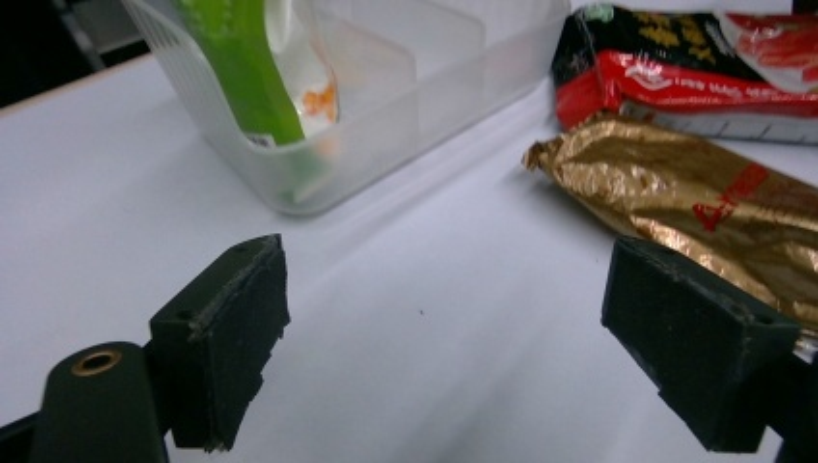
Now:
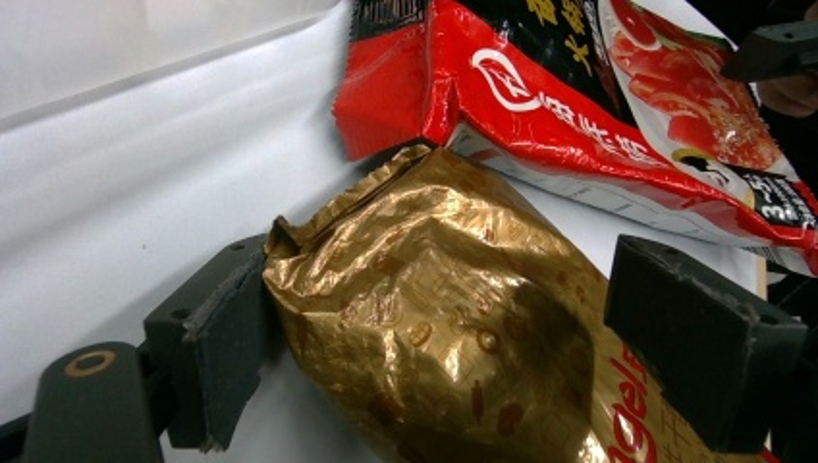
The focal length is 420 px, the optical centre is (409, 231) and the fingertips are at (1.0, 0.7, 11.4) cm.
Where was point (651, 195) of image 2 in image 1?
[780, 112]
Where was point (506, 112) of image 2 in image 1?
[651, 90]
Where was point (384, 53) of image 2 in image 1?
[575, 86]
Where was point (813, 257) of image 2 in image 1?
out of view
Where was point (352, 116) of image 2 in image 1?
[565, 114]
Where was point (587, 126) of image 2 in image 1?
[718, 87]
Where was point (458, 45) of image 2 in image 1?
[615, 69]
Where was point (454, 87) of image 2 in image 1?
[616, 84]
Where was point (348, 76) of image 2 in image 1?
[559, 101]
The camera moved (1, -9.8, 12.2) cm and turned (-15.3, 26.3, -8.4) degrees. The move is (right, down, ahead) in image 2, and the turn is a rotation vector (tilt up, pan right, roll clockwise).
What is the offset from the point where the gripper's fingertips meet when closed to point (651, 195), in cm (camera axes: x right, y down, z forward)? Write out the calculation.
Match in image 1: (780, 112)
Lens distortion: small
Corrected for the turn = (780, 112) rotated by (15.3, -26.3, 8.4) degrees = (557, 61)
Shift in y = 61 - 195 = -134 px
Pixels from centre = 61 - 231 = -170 px
Depth = (focal length * move down - pixels from centre * move ahead) / shift = (420 * (-9.8) - (-170) * 12.2) / (-134) = (-4116 - (-2074)) / (-134) = -2042 / (-134) = 15.2 cm
Right of the camera = (x - centre x) * depth / focal length = (651 - 409) * 15.2 / 420 = 8.8 cm
Down from the camera = (y - centre y) * depth / focal length = (195 - 231) * 15.2 / 420 = -1.3 cm
From the fingertips = (right, down, depth) - fingertips = (8.8, -1.3, 15.2) - (1.0, 0.7, 11.4) = (7.8, -2.0, 3.8) cm
If I closed now, would that point be between the fingertips? no
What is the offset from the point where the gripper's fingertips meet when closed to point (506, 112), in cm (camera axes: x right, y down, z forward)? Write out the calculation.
Match in image 1: (651, 90)
Lens distortion: small
Corrected for the turn = (651, 90) rotated by (15.3, -26.3, 8.4) degrees = (473, 7)
Shift in y = 7 - 112 = -105 px
Pixels from centre = 7 - 231 = -224 px
Depth = (focal length * move down - pixels from centre * move ahead) / shift = (420 * (-9.8) - (-224) * 12.2) / (-105) = (-4116 - (-2732.8)) / (-105) = -1383.2 / (-105) = 13.2 cm
Right of the camera = (x - centre x) * depth / focal length = (506 - 409) * 13.2 / 420 = 3.0 cm
Down from the camera = (y - centre y) * depth / focal length = (112 - 231) * 13.2 / 420 = -3.7 cm
From the fingertips = (right, down, depth) - fingertips = (3.0, -3.7, 13.2) - (1.0, 0.7, 11.4) = (2.0, -4.4, 1.8) cm
If I closed now, would that point be between the fingertips? no
